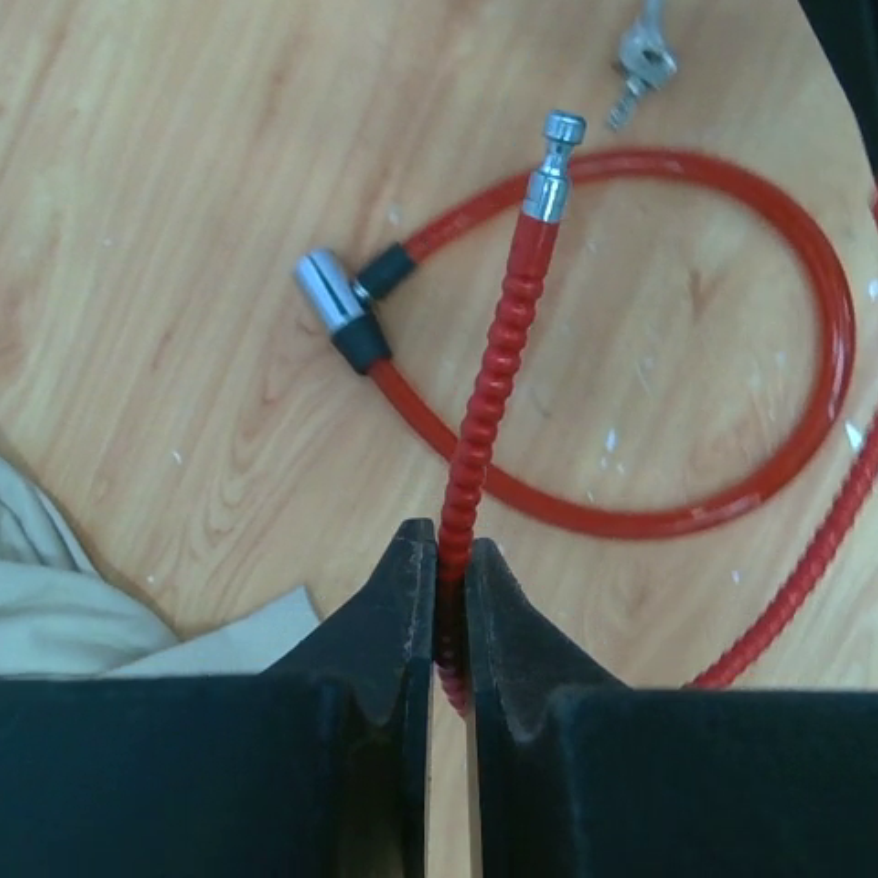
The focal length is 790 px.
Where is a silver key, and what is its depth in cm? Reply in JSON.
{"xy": [650, 64], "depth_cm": 35.5}
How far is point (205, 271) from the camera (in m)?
0.410
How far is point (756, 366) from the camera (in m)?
0.339
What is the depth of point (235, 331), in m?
0.403
